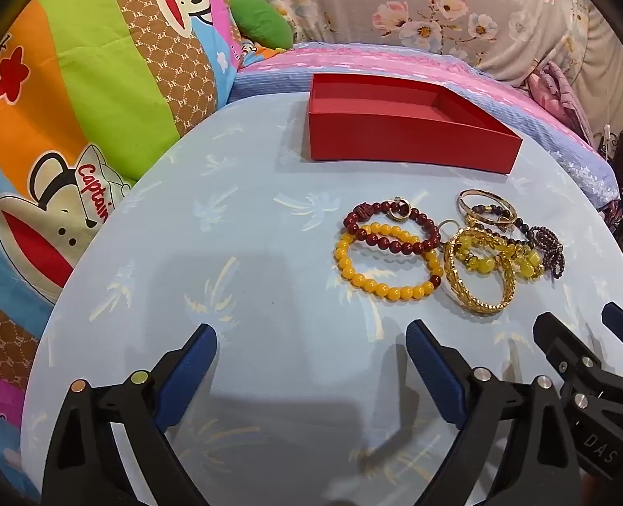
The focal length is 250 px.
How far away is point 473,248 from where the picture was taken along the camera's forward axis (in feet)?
0.500

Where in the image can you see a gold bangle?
(478,303)

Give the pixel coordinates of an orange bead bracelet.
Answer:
(385, 291)

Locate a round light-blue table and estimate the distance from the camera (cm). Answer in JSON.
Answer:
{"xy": [268, 314], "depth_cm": 13.2}

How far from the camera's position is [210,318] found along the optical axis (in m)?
0.131

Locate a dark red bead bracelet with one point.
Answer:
[421, 226]

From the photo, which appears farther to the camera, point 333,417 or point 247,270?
point 247,270

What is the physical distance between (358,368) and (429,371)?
38 mm

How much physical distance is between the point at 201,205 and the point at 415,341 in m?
0.187

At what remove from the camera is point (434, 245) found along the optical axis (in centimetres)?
15.0

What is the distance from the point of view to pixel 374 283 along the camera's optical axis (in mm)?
138

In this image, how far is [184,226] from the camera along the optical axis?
18.0 cm

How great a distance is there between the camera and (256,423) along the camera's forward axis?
9.4 centimetres

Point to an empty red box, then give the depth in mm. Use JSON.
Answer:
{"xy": [407, 138], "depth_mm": 204}

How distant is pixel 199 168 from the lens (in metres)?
0.238

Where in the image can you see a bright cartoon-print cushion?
(85, 110)

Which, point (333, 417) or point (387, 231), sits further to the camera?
point (387, 231)

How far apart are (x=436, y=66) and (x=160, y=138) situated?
3.205ft

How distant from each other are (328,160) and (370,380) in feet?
0.641

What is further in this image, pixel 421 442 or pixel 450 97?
pixel 450 97

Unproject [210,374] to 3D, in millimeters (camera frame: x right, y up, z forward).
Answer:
(-51, -62, 110)

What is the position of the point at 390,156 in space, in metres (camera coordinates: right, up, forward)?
(0.077, 0.093, 0.221)

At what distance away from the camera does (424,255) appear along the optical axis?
15.2 centimetres
